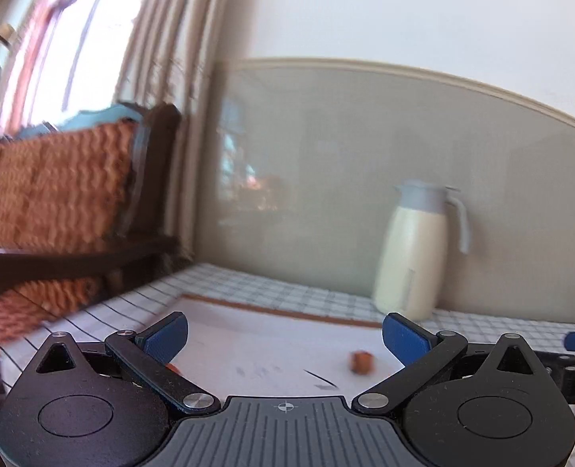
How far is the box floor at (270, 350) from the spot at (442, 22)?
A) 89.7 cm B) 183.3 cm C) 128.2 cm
A
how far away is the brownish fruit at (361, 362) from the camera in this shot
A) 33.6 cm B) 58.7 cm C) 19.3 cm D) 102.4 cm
A
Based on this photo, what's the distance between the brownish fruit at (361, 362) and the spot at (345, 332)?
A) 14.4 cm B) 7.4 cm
B
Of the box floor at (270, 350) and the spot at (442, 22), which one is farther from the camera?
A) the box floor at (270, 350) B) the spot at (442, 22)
B
